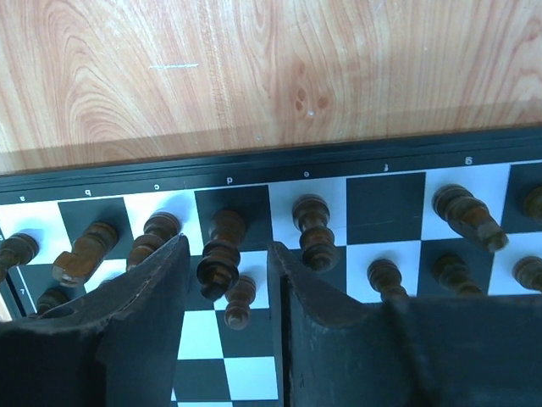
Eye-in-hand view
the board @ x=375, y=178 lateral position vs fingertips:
7 centimeters to the right.
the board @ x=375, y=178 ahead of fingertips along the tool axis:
3 centimeters.
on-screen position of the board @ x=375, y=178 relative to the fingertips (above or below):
Above.
